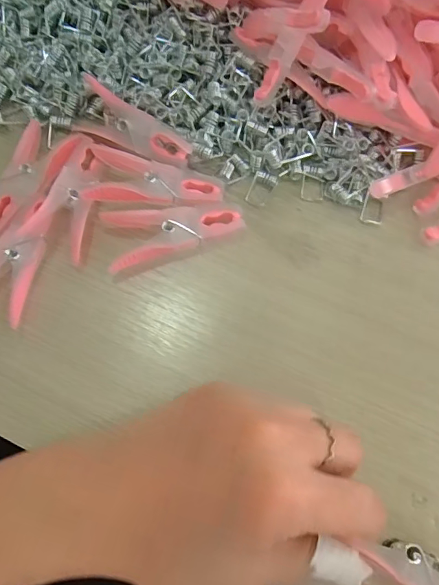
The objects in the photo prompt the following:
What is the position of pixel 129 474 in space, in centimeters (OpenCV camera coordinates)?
(-3.5, 7.0, 17.9)

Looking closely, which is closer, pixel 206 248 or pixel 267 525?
pixel 267 525

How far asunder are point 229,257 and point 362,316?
3.16 inches

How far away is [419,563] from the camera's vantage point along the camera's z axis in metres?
0.188

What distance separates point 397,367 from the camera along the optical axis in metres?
0.244

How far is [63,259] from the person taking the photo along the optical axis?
263 mm

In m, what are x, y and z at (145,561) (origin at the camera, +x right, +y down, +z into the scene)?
(-0.026, 0.096, 0.166)

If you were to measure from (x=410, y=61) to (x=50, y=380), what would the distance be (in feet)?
0.897

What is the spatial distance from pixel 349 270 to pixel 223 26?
0.583ft

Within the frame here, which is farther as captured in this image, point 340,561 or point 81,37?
point 81,37

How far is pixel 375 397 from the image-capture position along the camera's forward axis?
0.782ft

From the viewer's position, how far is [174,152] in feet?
0.892

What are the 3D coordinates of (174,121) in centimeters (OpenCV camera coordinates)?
(-2.8, -10.6, 28.8)

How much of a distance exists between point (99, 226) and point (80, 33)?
0.131 metres

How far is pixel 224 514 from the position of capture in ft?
0.522

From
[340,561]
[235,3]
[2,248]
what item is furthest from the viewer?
[235,3]

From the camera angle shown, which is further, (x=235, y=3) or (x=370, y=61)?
(x=235, y=3)

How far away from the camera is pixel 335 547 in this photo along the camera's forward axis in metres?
0.185

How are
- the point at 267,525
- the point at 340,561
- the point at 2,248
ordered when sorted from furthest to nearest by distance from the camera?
1. the point at 2,248
2. the point at 340,561
3. the point at 267,525

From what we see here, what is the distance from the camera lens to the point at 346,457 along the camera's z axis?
0.616 feet

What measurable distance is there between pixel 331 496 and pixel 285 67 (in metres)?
0.227

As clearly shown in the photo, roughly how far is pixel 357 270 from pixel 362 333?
0.037m

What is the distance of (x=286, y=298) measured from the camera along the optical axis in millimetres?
257
